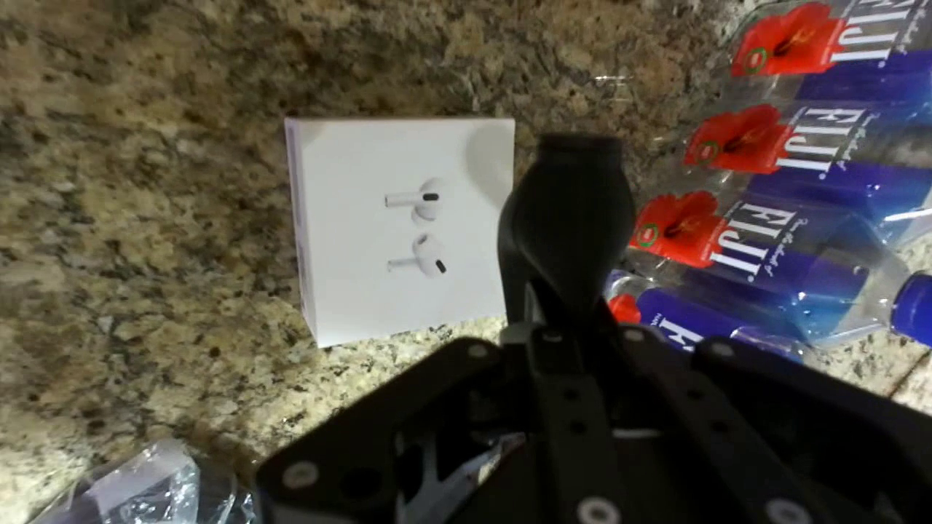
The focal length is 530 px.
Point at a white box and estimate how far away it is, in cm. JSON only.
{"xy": [360, 161], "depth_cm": 22.9}
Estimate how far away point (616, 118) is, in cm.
33.8
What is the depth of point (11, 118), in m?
0.211
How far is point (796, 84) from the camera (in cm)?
31.1
